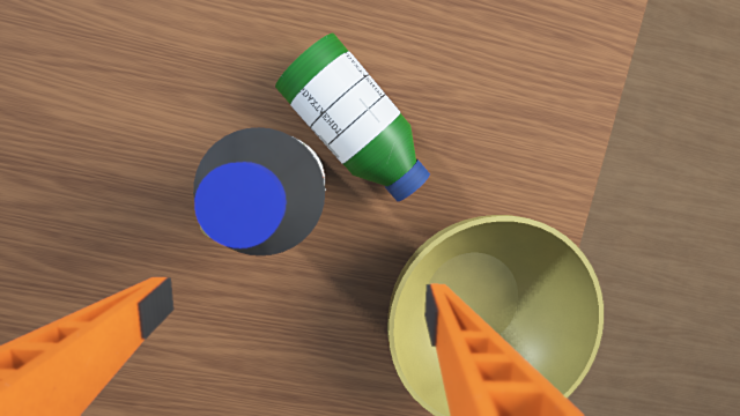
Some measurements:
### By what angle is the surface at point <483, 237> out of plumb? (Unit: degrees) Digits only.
46

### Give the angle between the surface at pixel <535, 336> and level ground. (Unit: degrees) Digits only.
45

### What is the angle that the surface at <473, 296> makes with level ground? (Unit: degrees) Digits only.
0

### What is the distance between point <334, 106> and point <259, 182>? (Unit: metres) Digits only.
0.13

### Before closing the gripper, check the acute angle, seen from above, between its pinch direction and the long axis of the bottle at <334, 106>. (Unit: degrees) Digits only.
47

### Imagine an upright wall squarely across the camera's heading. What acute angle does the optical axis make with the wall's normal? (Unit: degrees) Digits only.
81

